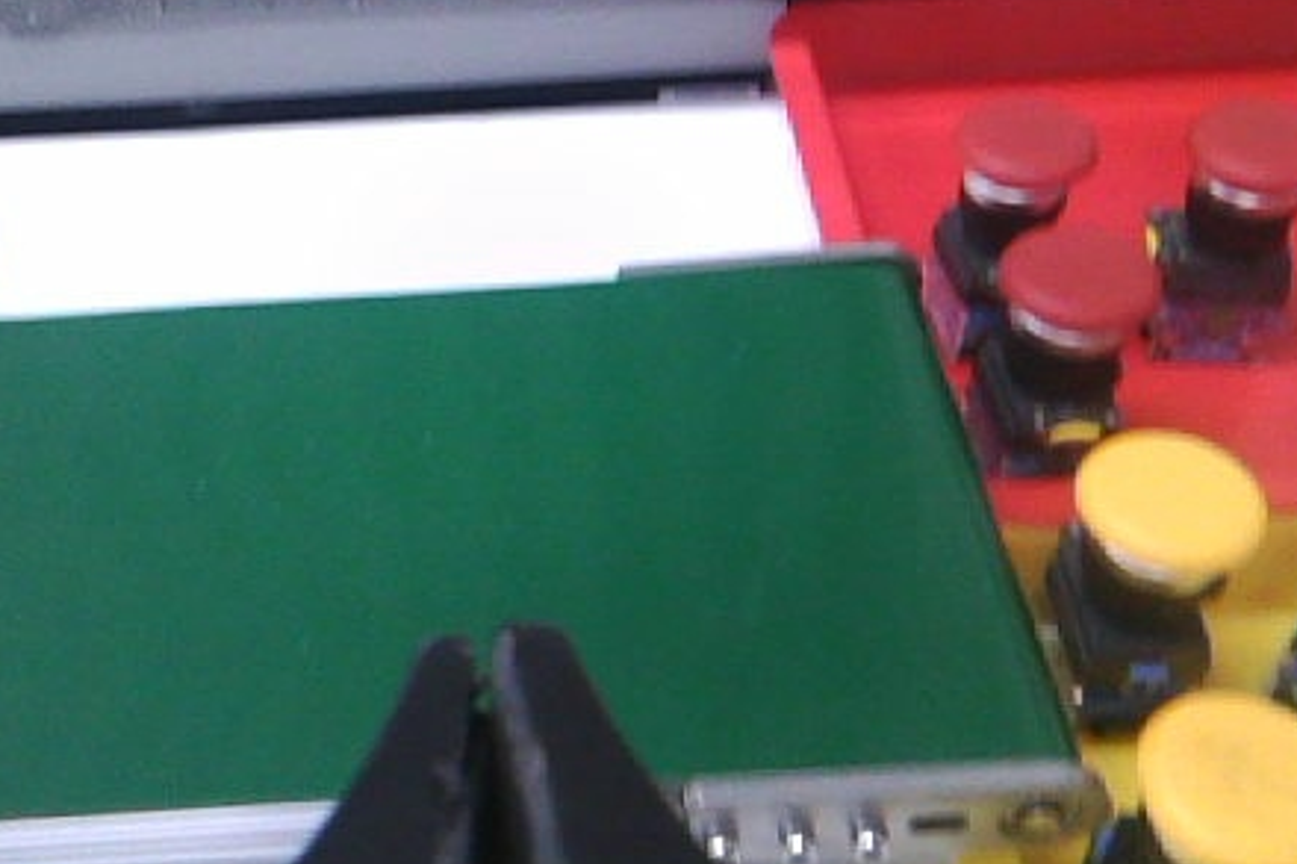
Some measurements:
<question>1.5 cm wide hole, the red button at <1033, 145> pass or not</question>
<answer>no</answer>
<question>What's the camera depth reading for the red tray?</question>
<answer>The depth is 54.0 cm.</answer>
